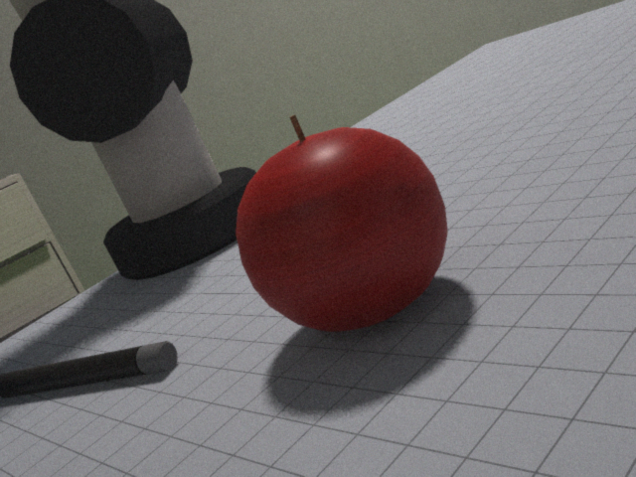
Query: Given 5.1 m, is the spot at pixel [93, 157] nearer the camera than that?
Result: Yep
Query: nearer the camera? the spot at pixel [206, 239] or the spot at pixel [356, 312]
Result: the spot at pixel [356, 312]
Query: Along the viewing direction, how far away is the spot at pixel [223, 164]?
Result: Approximately 3.248 m.
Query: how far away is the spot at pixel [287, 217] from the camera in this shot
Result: About 0.251 m.
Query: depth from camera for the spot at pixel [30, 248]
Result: Somewhere near 1.801 m.
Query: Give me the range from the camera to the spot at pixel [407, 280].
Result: Around 0.259 m.
